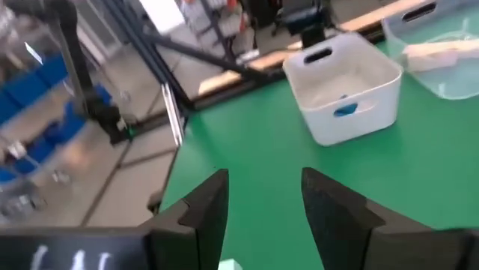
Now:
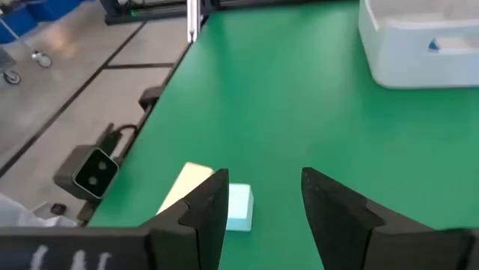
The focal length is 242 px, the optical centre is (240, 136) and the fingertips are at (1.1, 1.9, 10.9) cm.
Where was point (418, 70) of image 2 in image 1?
[339, 129]
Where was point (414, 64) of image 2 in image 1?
[334, 127]
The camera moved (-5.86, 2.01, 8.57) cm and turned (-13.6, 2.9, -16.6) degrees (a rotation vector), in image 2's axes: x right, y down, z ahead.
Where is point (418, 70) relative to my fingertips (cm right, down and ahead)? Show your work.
In image 1: (339, 129)
Lens distortion: small
Corrected for the turn = (339, 129) rotated by (13.6, -2.9, 16.6) degrees = (333, 99)
Parallax in x = 333 - 418 = -85 px
Pixels from centre = 333 - 240 = 93 px
Depth = (focal length * move right - pixels from centre * move ahead) / parallax = (242 * (-5.86) - 93 * 8.57) / (-85) = (-1418.12 - 797.01) / (-85) = -2215.13 / (-85) = 26.1 cm
Right of the camera ≈ 19.5 cm
Down from the camera ≈ -7.3 cm
Offset = (right, down, depth) - fingertips = (19.5, -7.3, 26.1) - (1.1, 1.9, 10.9) = (18.4, -9.2, 15.2) cm
Between the fingers? no
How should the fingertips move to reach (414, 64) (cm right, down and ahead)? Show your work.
In image 1: (334, 127)
Lens distortion: small
Corrected for the turn = (334, 127) rotated by (13.6, -2.9, 16.6) degrees = (329, 96)
Parallax in x = 329 - 414 = -85 px
Pixels from centre = 329 - 240 = 89 px
Depth = (focal length * move right - pixels from centre * move ahead) / parallax = (242 * (-5.86) - 89 * 8.57) / (-85) = (-1418.12 - 762.73) / (-85) = -2180.85 / (-85) = 25.7 cm
Right of the camera ≈ 18.8 cm
Down from the camera ≈ -7.7 cm
Offset = (right, down, depth) - fingertips = (18.8, -7.7, 25.7) - (1.1, 1.9, 10.9) = (17.7, -9.6, 14.8) cm
Between the fingers? no
